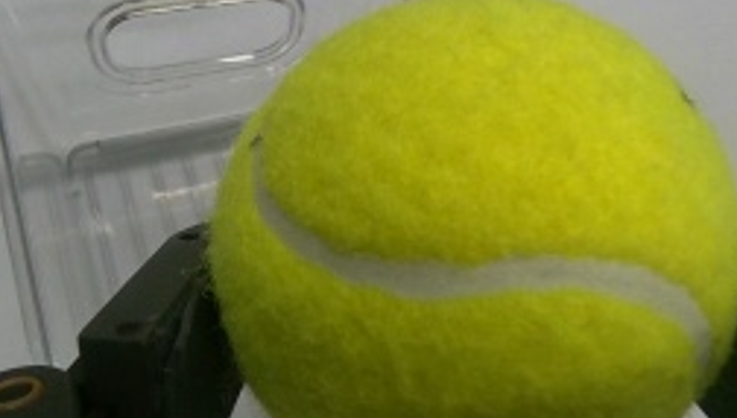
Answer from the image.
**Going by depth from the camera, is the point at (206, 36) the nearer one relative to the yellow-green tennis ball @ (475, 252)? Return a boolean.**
False

